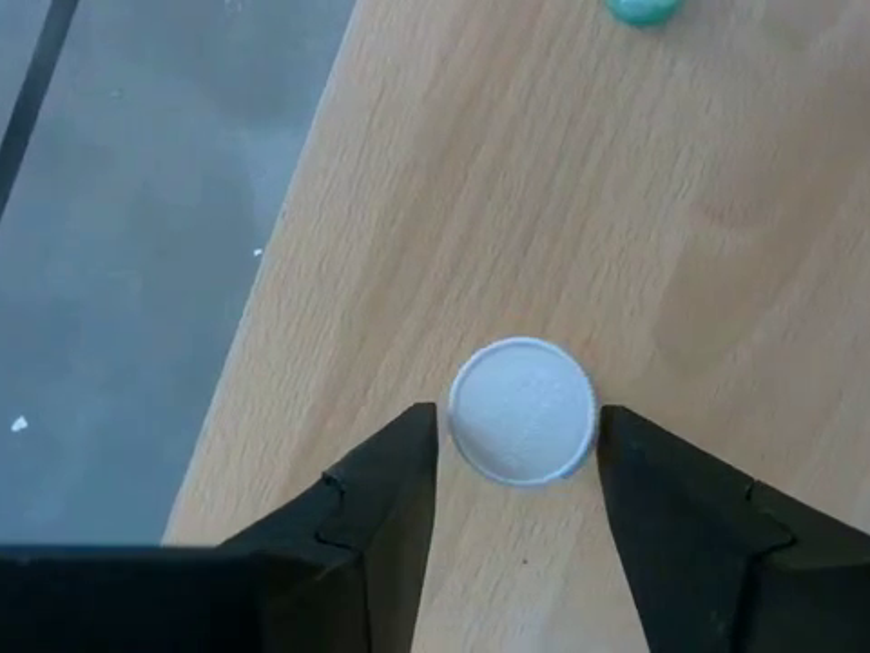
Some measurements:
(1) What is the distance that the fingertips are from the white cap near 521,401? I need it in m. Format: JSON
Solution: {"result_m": 0.012}
